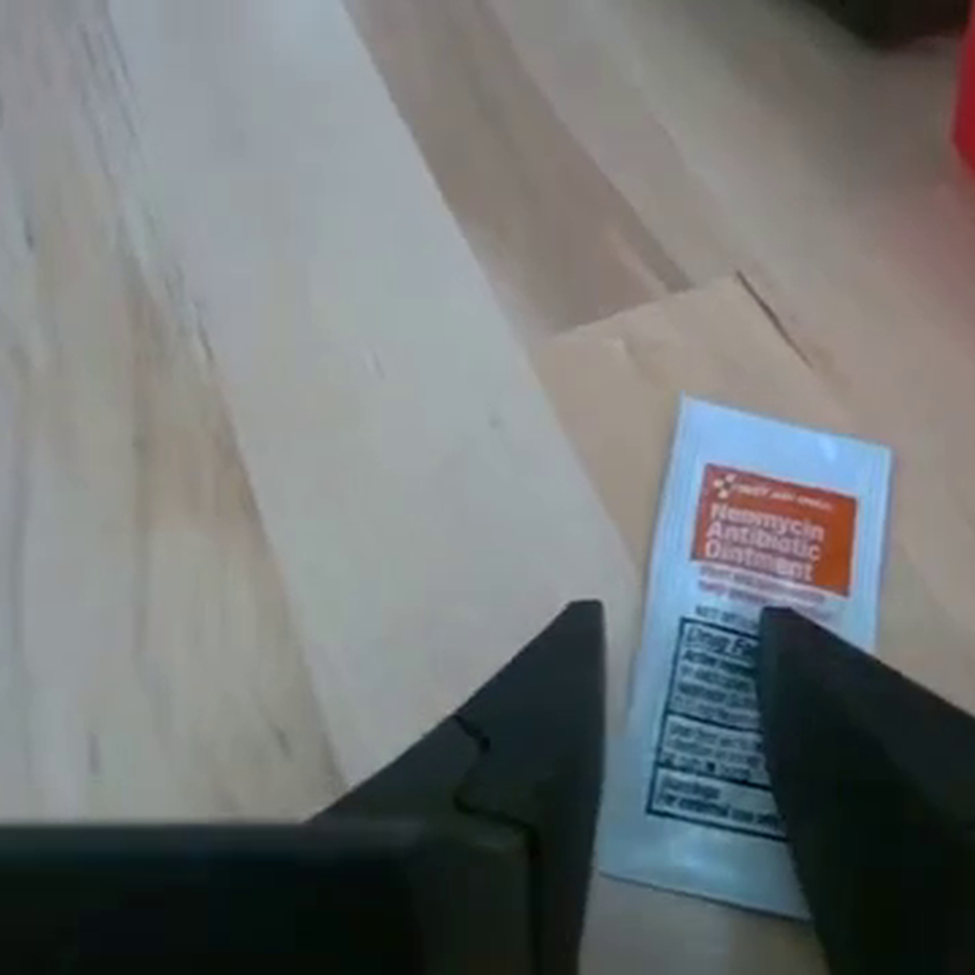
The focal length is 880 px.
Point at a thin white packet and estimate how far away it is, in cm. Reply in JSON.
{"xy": [770, 540], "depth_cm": 9.9}
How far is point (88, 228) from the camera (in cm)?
11.3
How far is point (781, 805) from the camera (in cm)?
9.4
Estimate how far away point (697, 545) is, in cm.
9.8
